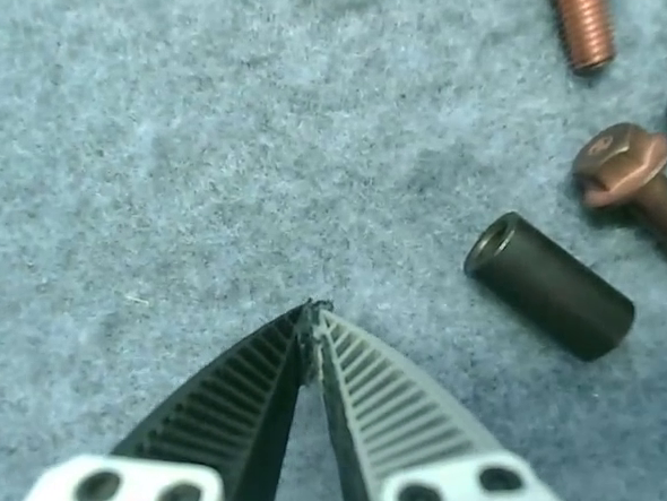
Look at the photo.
- Please report the distance between the lens and the point at x=613, y=281.
- Relative to the camera, the point at x=613, y=281 sits at a depth of 12.3cm.
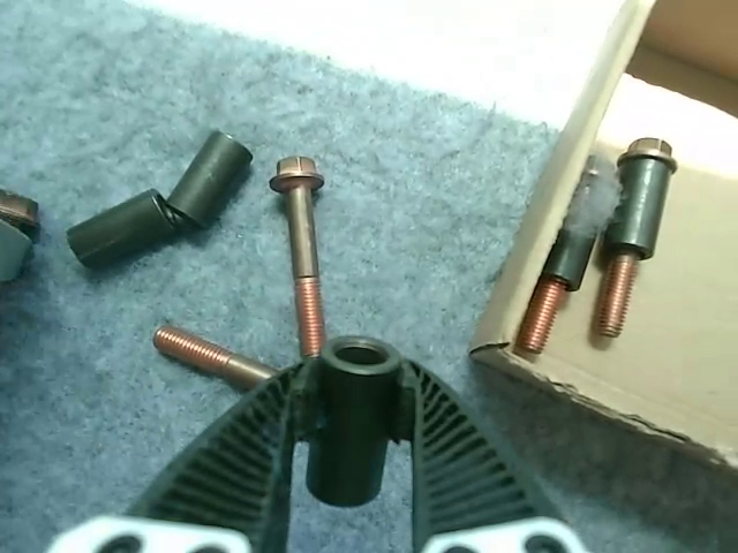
- Please report the distance between the lens and the point at x=209, y=436.
- Relative to the camera, the point at x=209, y=436 sits at a depth of 9.5cm.
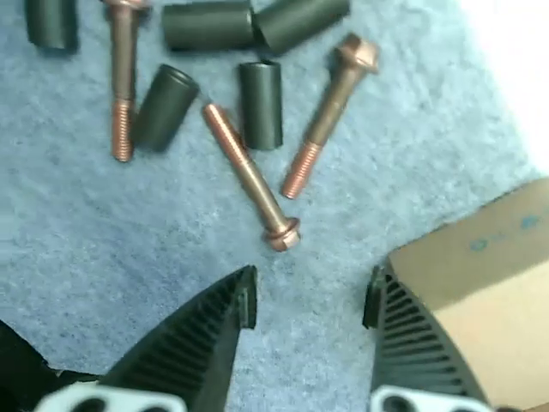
- Please report the distance between the lens and the point at x=317, y=319.
- Relative to the camera, the point at x=317, y=319 sits at a depth of 21.9cm.
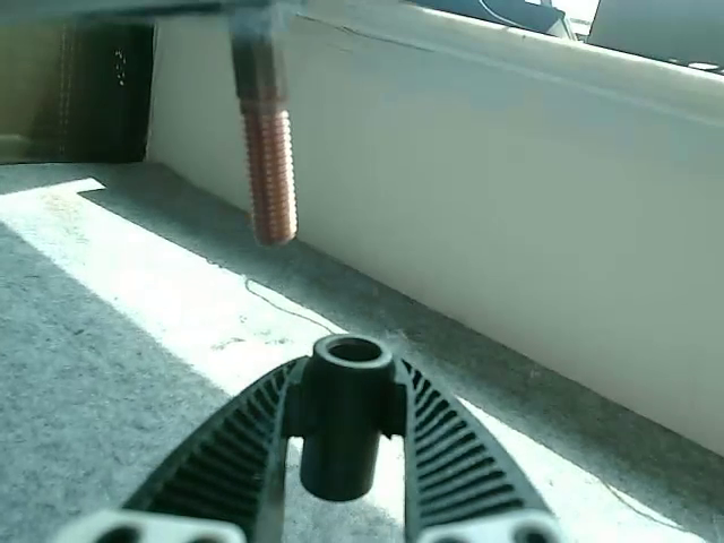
- Please report the distance between the lens and the point at x=356, y=319.
- Relative to the camera, the point at x=356, y=319 sits at a depth of 47.1cm.
